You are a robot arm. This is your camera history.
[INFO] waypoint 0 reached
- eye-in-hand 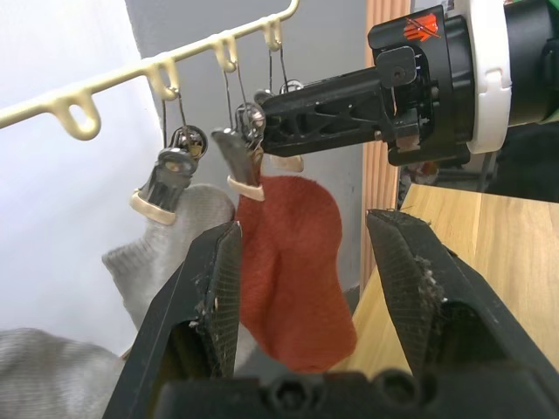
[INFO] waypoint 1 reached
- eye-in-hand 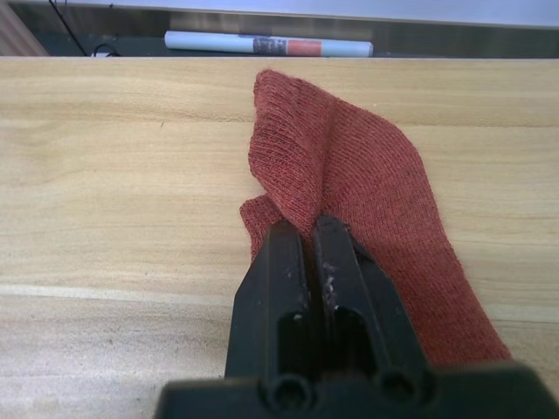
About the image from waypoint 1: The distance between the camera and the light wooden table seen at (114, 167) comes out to 5.5 inches.
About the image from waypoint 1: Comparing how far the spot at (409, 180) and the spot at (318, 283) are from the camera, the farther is the spot at (409, 180).
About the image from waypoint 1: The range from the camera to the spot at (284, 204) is 3.8 inches.
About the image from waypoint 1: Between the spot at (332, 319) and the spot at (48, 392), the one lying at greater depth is the spot at (48, 392).
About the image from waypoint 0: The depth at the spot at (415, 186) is 21.1 inches.
